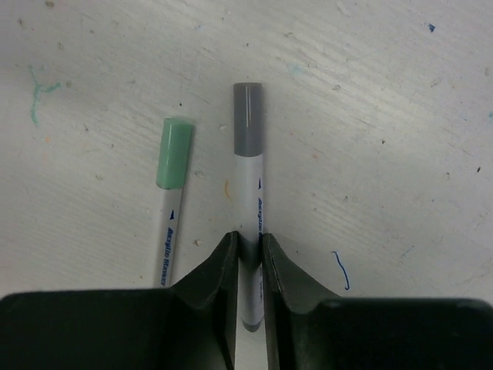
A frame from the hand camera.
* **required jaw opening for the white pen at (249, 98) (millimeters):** 13
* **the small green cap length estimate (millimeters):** 32
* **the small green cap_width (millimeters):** 13
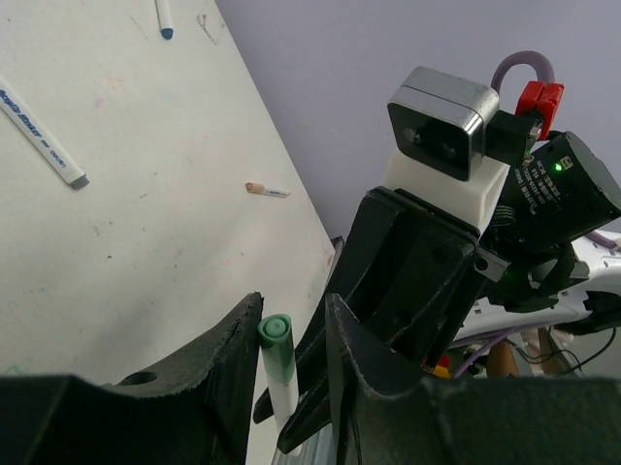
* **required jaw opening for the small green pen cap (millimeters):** 11
